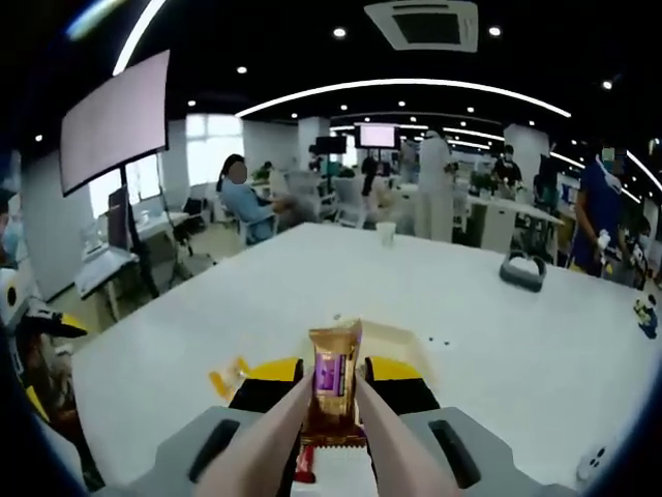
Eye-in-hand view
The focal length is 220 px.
Q: For my depth test, please say which of the gold snack packet at pixel (334, 382) and the desk at pixel (464, 311) is the farther object.
[A] the desk [B] the gold snack packet
A: [A] the desk
Q: How far do you reckon the spot at (318, 205) is from the desk at pixel (464, 311)?
[A] 314 centimeters [B] 206 centimeters
A: [B] 206 centimeters
Q: Quick one: depth of the spot at (425, 202)?
[A] 448 centimeters [B] 985 centimeters [C] 204 centimeters
A: [C] 204 centimeters
Q: Check whether the spot at (184, 148) lies at a greater depth than the spot at (385, 164).
[A] No [B] Yes
A: [B] Yes
Q: What's the z-distance of the spot at (288, 189) from the camera?
[A] 245 centimeters [B] 52 centimeters [C] 533 centimeters [D] 113 centimeters
A: [A] 245 centimeters
Q: Note to self: check how much farther the spot at (413, 261) is from the camera than the spot at (237, 369).
[A] 75 centimeters [B] 39 centimeters
A: [B] 39 centimeters
